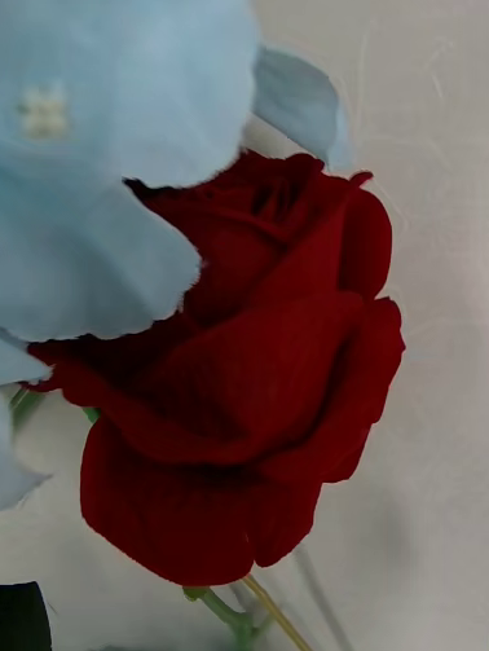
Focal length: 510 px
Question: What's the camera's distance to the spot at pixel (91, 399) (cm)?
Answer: Roughly 8.0 cm from the viewpoint.

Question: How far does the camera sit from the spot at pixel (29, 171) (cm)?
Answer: 5.7 cm or so.

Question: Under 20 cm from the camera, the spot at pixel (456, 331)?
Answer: yes

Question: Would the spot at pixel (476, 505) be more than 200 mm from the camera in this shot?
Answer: no

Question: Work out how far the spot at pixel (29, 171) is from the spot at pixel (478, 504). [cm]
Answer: Looks like 14.8 cm.

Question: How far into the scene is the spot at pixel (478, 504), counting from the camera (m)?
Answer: Depth: 0.147 m.

